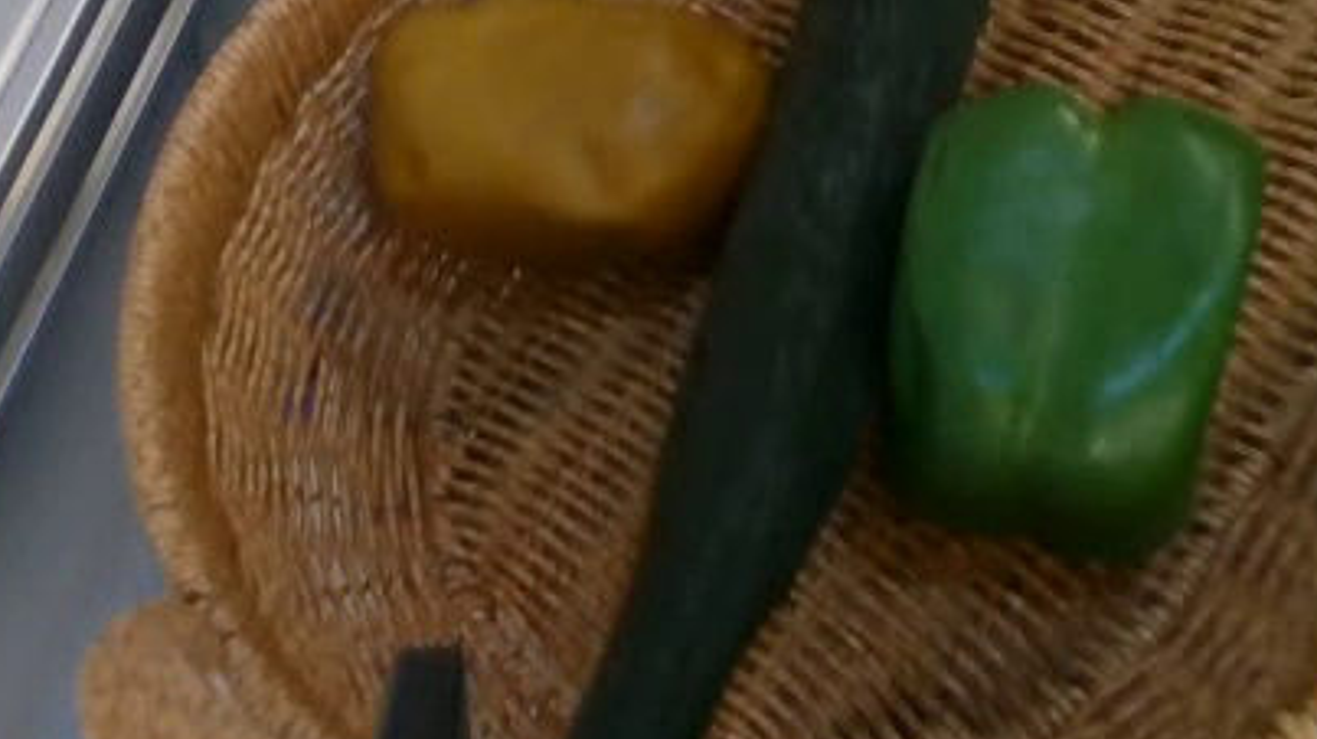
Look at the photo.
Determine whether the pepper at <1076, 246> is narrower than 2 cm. No
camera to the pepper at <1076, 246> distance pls ~36.0 cm
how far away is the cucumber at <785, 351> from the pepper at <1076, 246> ~5.6 cm
